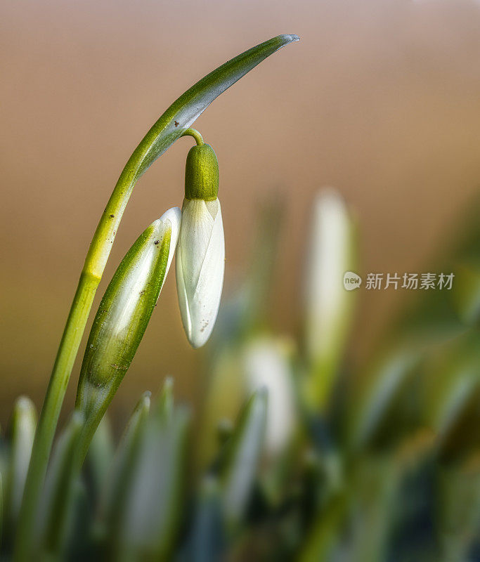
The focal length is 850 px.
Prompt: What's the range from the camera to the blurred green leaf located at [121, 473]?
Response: Roughly 12.6 centimeters.

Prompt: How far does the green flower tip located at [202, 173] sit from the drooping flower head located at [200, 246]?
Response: Roughly 1.0 centimeters.

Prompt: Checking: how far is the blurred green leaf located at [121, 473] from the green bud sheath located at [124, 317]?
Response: Roughly 2.5 centimeters.

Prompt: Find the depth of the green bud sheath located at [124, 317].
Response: Roughly 11.8 centimeters.

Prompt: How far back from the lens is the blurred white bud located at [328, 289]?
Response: Roughly 13.0 centimeters.

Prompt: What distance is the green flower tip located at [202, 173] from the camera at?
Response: Roughly 11.9 centimeters.

